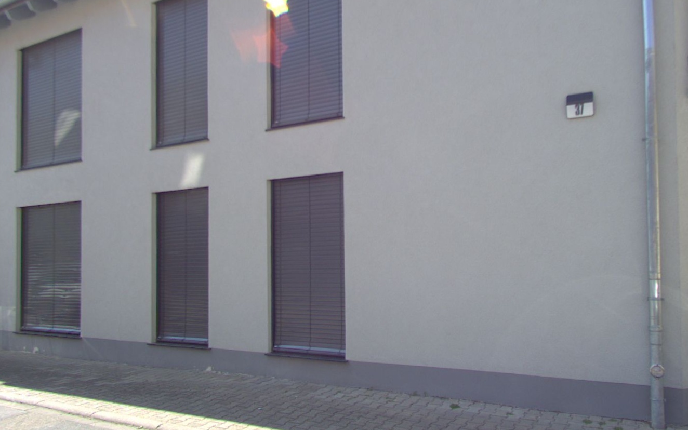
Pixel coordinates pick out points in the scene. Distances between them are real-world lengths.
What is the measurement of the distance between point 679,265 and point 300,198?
430 cm

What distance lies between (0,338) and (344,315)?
7.34 m

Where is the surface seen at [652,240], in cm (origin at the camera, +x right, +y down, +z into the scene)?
(276, 22, 446)

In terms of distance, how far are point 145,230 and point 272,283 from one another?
2.48m

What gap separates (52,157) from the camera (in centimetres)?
956

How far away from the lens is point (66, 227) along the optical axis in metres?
9.31

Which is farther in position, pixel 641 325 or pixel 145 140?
pixel 145 140

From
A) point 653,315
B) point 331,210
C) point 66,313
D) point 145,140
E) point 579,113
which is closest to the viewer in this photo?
point 653,315

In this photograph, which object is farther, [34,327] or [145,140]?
[34,327]

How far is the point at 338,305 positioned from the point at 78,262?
204 inches

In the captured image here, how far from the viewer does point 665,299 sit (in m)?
4.36

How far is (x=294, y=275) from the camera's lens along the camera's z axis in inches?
263

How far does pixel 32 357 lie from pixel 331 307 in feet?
19.3

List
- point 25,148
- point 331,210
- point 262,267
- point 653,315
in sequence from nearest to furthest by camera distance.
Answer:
1. point 653,315
2. point 331,210
3. point 262,267
4. point 25,148

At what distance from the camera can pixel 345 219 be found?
245 inches

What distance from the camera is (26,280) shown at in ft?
32.5

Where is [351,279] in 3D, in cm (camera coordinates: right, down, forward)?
(9, 75, 613)

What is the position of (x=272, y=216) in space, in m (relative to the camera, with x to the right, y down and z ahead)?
(-0.93, 0.02, 6.91)

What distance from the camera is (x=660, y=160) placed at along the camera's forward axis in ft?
14.7

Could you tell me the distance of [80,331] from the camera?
28.4 ft

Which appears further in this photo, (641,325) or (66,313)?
(66,313)

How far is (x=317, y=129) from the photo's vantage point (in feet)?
21.4

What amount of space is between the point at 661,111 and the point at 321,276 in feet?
13.2
